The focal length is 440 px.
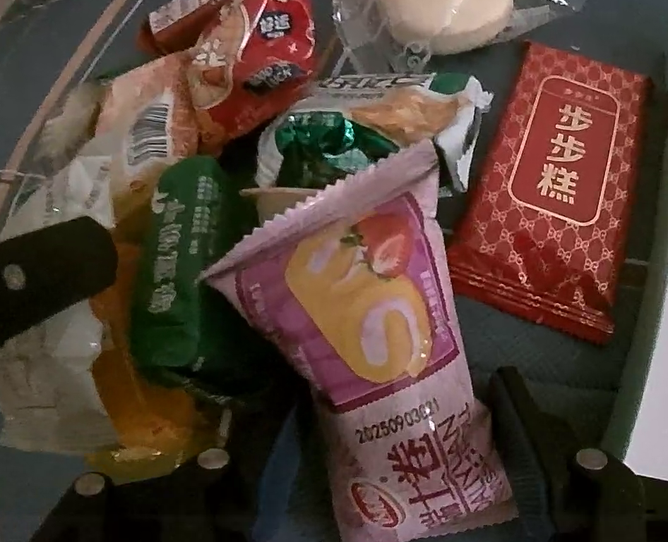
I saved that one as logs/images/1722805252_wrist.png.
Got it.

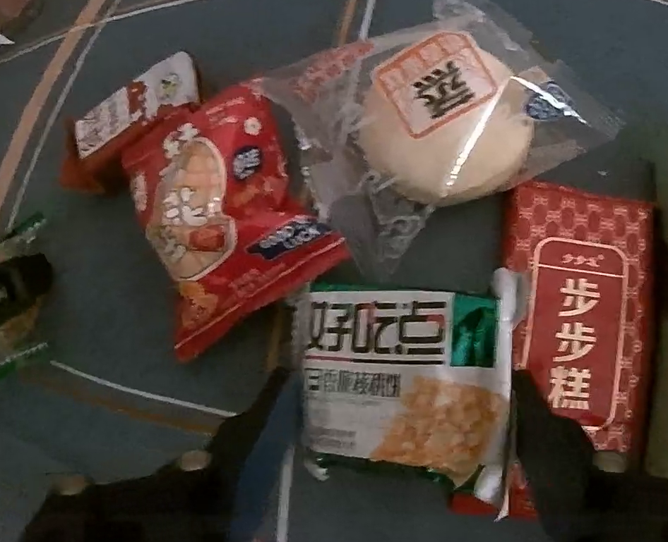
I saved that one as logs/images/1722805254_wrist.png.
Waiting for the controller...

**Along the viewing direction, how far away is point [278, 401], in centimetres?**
10

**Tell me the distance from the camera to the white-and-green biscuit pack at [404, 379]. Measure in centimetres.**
11

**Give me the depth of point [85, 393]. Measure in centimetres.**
16

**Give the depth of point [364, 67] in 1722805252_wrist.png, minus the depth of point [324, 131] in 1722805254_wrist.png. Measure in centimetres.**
3

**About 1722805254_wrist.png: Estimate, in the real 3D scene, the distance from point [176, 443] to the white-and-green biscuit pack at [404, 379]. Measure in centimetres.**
10

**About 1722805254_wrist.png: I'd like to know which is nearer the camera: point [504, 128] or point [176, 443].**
point [504, 128]

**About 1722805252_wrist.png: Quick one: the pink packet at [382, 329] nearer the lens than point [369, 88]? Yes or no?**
yes

